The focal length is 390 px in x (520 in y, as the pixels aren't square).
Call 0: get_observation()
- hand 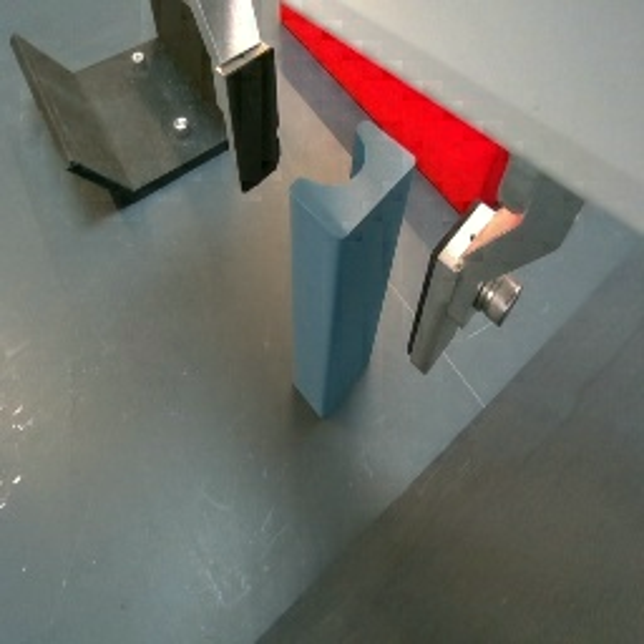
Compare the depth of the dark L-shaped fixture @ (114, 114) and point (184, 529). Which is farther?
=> dark L-shaped fixture @ (114, 114)
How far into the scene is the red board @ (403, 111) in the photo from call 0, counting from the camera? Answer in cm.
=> 26.8
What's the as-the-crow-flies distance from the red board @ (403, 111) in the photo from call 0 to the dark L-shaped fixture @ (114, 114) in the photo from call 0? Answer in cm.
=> 20.6
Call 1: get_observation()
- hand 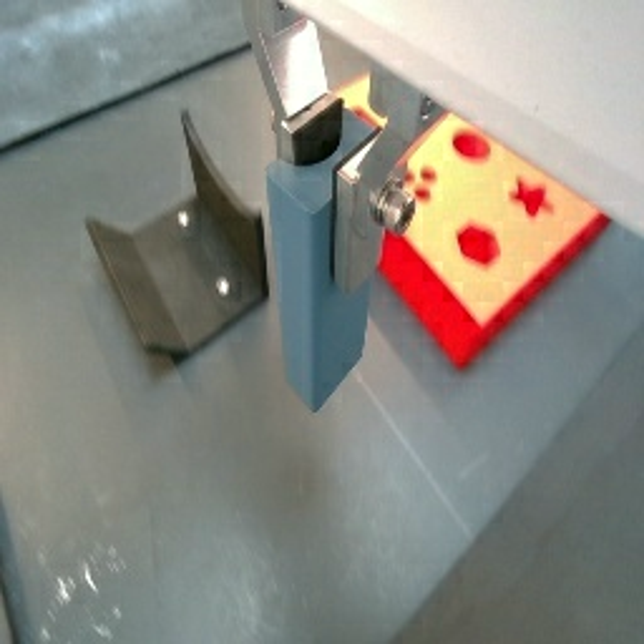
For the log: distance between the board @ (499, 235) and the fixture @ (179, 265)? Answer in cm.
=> 27.0
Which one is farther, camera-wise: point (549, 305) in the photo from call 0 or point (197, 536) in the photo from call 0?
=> point (549, 305) in the photo from call 0
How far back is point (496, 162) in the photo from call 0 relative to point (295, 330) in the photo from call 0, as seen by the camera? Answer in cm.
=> 5.7
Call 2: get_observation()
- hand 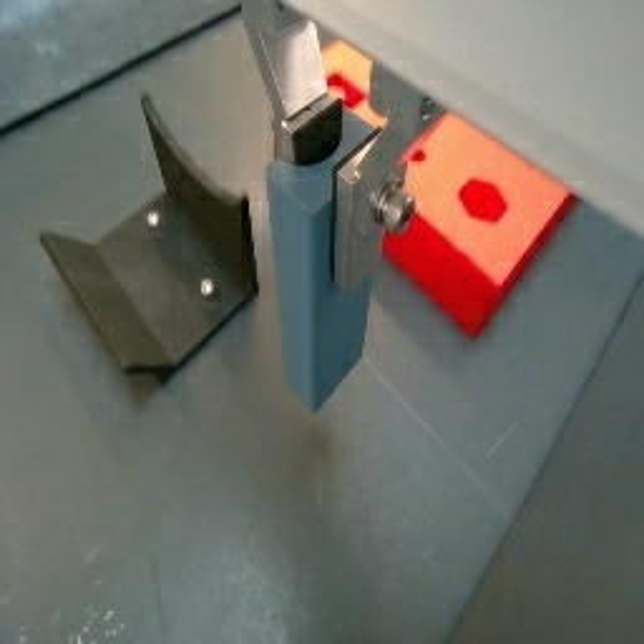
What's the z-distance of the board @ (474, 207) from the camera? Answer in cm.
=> 30.2
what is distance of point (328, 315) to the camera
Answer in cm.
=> 17.1
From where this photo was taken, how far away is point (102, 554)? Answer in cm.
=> 22.6
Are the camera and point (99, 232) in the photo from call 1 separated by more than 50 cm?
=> nope
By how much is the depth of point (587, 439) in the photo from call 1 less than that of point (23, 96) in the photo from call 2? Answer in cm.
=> 12.2
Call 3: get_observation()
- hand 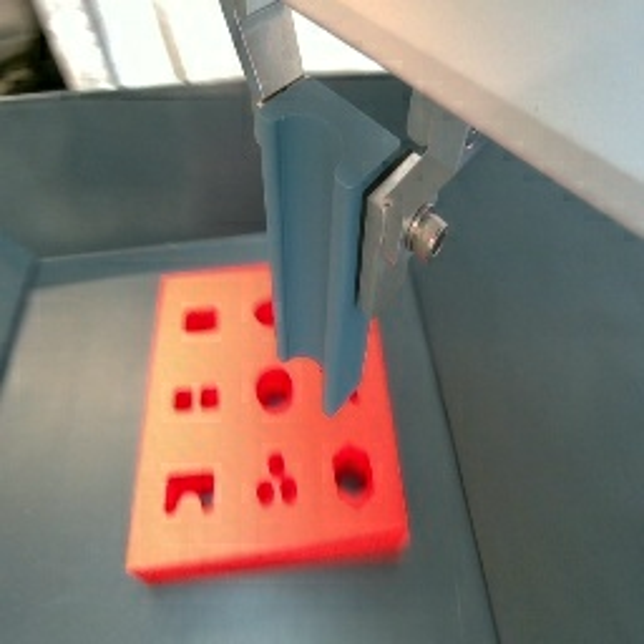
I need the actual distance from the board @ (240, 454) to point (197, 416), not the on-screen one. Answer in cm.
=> 5.1
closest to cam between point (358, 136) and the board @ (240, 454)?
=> point (358, 136)
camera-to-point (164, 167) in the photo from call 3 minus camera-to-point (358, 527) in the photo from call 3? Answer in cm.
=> 14.3
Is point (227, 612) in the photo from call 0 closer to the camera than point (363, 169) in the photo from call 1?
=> nope
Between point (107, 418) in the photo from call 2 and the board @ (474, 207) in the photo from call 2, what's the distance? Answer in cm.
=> 29.0
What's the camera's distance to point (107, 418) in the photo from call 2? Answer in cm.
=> 26.2
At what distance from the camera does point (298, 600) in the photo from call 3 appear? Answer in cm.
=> 34.5
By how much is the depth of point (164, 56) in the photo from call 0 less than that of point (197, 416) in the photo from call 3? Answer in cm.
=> 5.5
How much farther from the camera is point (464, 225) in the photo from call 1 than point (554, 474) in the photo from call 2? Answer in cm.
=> 8.1
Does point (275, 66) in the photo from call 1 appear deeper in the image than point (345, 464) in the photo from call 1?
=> nope
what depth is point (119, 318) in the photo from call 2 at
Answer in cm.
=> 26.9
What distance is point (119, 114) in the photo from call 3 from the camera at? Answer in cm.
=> 42.8
